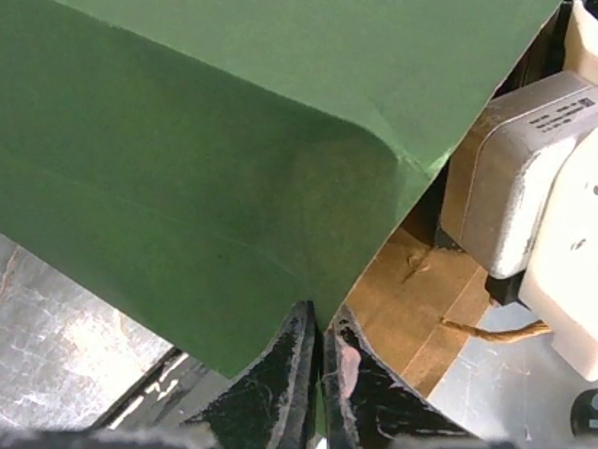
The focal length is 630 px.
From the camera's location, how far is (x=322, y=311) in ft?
0.43

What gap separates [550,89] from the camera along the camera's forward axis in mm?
156

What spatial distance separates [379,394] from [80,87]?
0.11 meters

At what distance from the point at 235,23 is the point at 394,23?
1.35 inches

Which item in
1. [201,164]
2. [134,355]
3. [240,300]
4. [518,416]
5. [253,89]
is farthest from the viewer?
[518,416]

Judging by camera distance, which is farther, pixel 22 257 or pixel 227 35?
pixel 22 257

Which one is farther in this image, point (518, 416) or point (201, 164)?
point (518, 416)

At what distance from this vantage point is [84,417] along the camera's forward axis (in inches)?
13.02

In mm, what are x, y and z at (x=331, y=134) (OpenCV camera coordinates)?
(6, -17, 119)

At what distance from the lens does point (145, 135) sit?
0.15m

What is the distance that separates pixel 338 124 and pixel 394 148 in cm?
1.2

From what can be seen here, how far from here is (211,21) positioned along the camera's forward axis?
137mm

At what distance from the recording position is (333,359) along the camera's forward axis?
10.2 cm

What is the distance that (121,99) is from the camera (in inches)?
5.90

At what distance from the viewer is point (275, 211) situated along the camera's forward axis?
5.49 inches

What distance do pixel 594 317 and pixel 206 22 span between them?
0.385 feet

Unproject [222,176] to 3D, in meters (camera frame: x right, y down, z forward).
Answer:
(-0.017, -0.011, 0.144)

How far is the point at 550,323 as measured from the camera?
0.16 metres

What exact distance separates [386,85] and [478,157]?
36 mm

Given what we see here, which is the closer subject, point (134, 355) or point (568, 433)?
point (134, 355)

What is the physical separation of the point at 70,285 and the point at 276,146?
0.24 metres

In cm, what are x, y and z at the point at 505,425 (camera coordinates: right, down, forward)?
(18.8, 18.2, 56.0)

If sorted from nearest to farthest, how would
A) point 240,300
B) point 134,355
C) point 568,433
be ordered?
1. point 240,300
2. point 134,355
3. point 568,433
